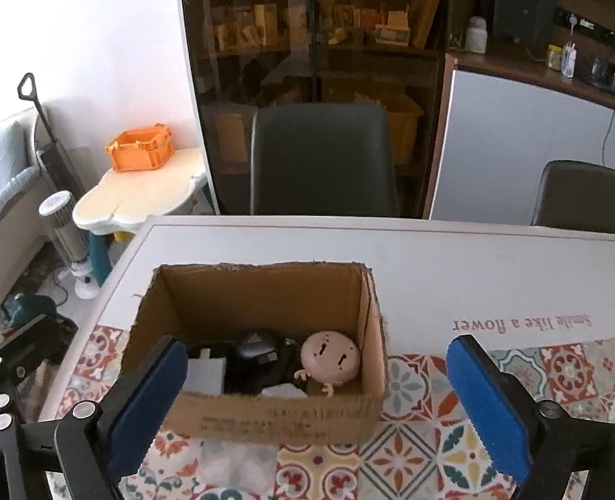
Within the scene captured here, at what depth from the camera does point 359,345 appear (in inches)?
15.40

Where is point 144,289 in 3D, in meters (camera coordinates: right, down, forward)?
(-0.284, 0.069, 0.532)

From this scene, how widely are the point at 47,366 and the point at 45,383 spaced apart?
0.031 metres

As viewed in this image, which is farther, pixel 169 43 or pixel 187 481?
pixel 169 43

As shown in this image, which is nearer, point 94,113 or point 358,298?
point 358,298

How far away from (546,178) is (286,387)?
649mm

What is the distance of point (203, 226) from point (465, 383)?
2.044 feet

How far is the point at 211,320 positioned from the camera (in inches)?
16.03

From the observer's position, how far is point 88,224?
114.1 cm

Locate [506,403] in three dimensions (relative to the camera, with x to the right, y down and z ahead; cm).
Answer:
(5.4, 4.2, 7.2)

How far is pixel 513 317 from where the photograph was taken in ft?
1.467

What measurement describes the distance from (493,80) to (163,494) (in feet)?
3.840

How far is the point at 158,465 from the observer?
12.34 inches

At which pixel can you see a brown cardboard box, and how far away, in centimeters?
(274, 411), 24.9 centimeters

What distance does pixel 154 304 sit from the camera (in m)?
0.335

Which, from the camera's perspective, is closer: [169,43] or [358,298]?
[358,298]

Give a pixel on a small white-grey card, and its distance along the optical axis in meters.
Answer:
(206,375), 0.347 meters

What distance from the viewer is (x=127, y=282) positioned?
546 millimetres

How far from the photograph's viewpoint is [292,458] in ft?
1.075
